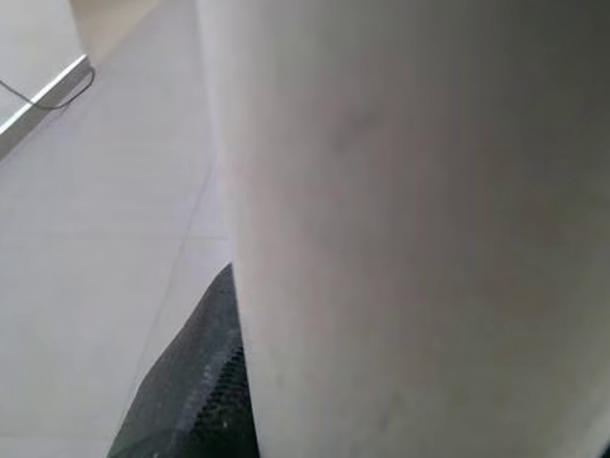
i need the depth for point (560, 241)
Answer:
4.8 cm.
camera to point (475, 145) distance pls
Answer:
4.5 cm.
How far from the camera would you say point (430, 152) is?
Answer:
4.6 cm.
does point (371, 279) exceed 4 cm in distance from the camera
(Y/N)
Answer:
Y.
